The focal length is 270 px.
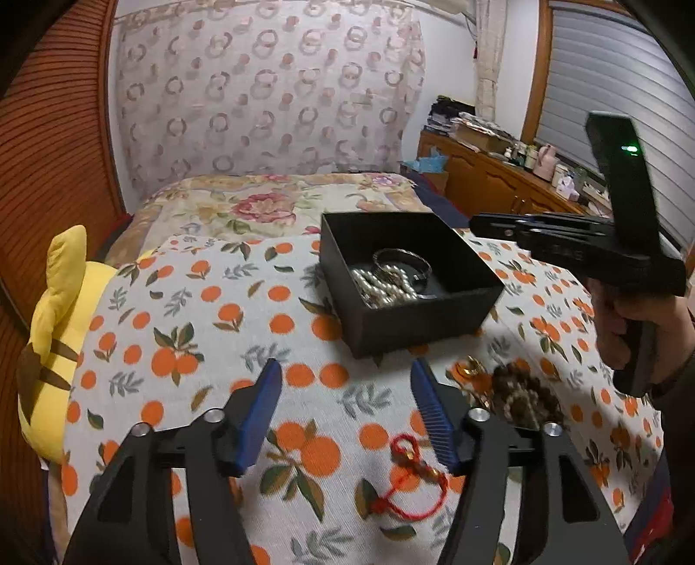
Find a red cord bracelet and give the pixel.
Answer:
(411, 478)

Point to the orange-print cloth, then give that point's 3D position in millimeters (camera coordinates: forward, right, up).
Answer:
(209, 330), at (201, -115, -29)

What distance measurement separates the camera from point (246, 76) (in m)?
1.255

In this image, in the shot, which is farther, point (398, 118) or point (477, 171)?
point (398, 118)

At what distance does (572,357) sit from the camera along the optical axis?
21.6 cm

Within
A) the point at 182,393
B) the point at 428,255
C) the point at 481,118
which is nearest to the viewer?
the point at 182,393

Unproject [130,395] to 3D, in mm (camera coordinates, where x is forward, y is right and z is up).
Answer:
(143, -165, -76)

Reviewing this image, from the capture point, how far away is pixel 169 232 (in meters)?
0.731

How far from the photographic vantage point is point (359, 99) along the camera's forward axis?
1599mm

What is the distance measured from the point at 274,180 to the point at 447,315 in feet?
4.034

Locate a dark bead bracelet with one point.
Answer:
[525, 395]

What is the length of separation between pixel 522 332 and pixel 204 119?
2053mm

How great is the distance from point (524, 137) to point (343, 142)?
139.7 cm

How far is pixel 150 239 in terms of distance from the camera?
668 mm

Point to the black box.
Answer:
[411, 282]

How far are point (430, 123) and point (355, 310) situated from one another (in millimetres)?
2326

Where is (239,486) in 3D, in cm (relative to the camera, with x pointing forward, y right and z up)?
(11.9, -6.4, -11.3)

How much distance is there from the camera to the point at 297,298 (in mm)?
239

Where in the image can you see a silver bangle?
(402, 257)

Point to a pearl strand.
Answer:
(386, 284)

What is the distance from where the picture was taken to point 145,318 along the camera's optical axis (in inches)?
7.78

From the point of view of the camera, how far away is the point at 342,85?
149.9 centimetres

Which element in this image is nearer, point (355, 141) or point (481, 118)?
point (481, 118)
